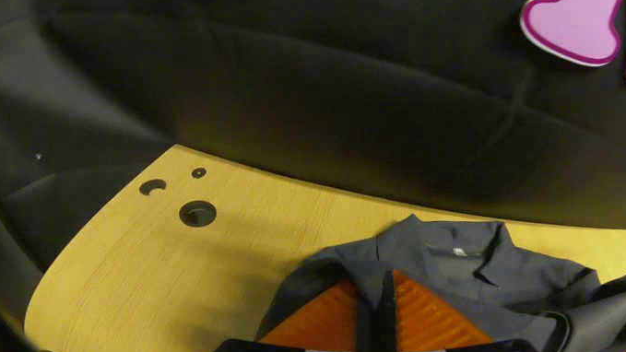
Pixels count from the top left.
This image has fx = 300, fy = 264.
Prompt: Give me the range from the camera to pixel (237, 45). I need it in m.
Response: Approximately 0.259 m.

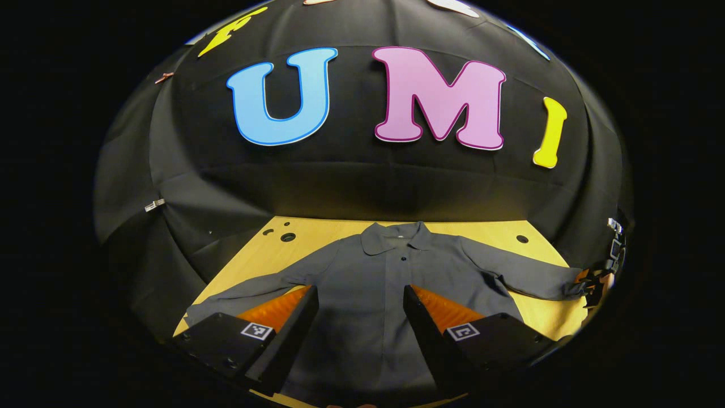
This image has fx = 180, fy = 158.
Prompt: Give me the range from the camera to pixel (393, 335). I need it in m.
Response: Approximately 0.244 m.

